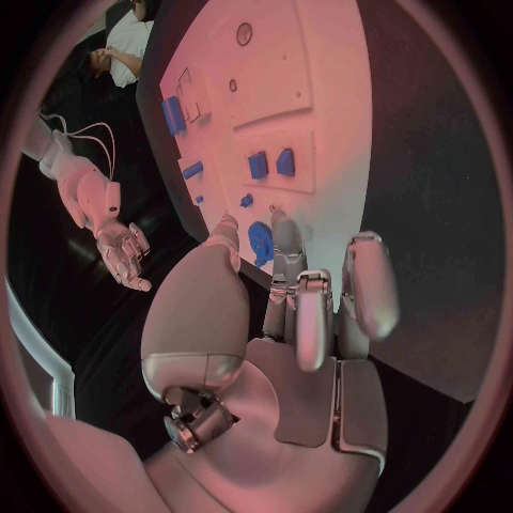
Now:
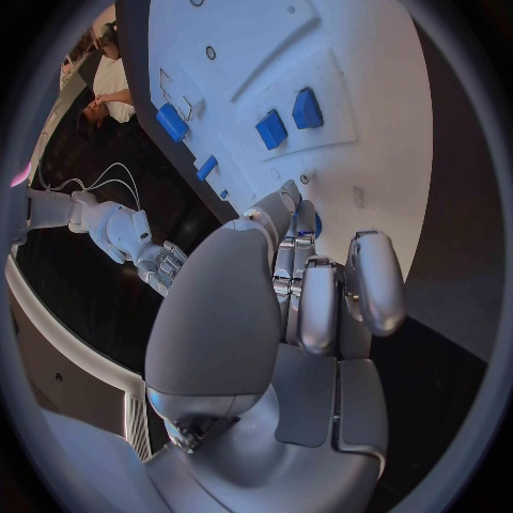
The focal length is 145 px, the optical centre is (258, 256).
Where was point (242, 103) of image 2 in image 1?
[241, 134]
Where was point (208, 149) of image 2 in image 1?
[198, 154]
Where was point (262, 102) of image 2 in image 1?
[257, 142]
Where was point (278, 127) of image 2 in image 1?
[263, 165]
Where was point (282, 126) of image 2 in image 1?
[266, 166]
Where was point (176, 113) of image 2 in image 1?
[180, 110]
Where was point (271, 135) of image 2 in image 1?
[258, 168]
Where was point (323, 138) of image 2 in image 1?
[291, 185]
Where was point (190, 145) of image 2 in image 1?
[180, 144]
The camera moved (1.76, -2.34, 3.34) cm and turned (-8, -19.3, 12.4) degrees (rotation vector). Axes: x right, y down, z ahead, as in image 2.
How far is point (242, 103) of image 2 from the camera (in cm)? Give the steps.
Match in image 1: (241, 134)
Lens distortion: too large to triangulate
Depth ≈ 11.5 cm
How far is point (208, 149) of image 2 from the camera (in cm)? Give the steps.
Match in image 1: (198, 154)
Lens distortion: too large to triangulate
Depth ≈ 22.0 cm
